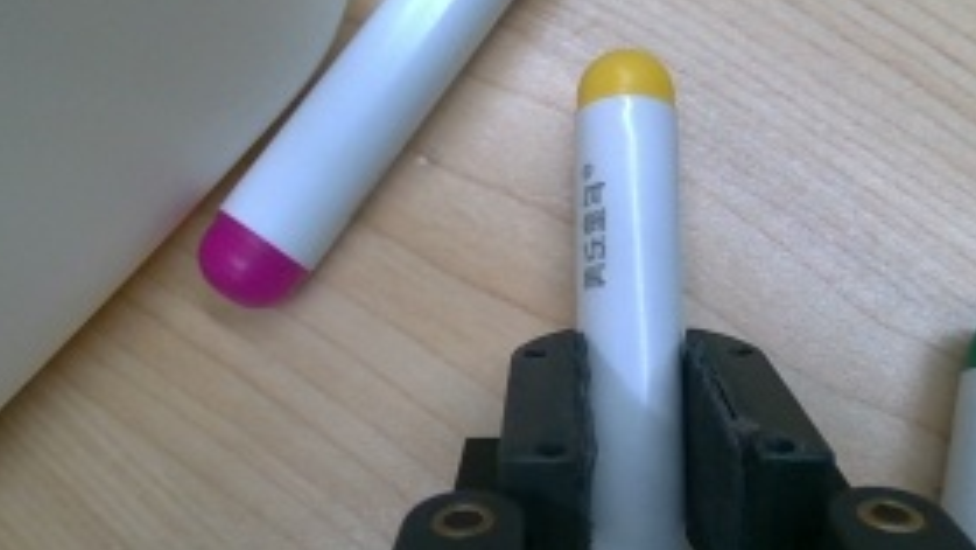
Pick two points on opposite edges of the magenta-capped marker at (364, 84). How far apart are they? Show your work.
True size ~ 1.5 cm
Edge pixels: (332, 60), (419, 125)
Apparent size = sqrt((419 - 332)**2 + (125 - 60)**2) = 109 px
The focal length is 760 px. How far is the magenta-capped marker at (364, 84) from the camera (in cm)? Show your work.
Depth = focal length * true size / apparent size = 760 * 1.5 / 109 = 10.5 cm
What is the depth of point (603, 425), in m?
0.086
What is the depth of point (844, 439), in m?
0.111
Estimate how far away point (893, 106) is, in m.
0.120
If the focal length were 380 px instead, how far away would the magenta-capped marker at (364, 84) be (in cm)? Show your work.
Depth = focal length * true size / apparent size = 380 * 1.5 / 109 = 5.2 cm
